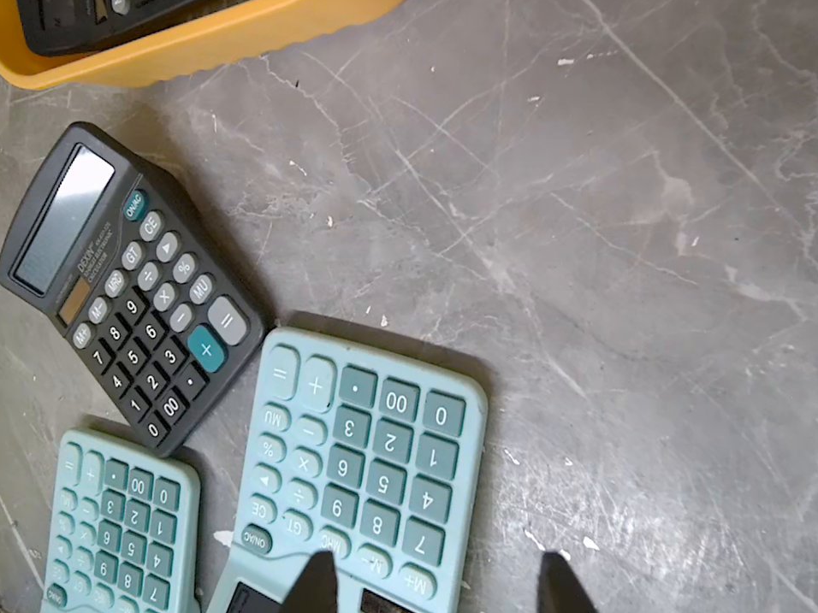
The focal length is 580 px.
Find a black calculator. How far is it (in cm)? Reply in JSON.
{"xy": [109, 256], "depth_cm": 32.4}
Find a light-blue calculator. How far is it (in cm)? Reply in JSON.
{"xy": [366, 427], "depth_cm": 26.0}
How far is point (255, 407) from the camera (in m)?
0.289
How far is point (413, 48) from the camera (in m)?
0.260
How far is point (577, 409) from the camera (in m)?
0.236
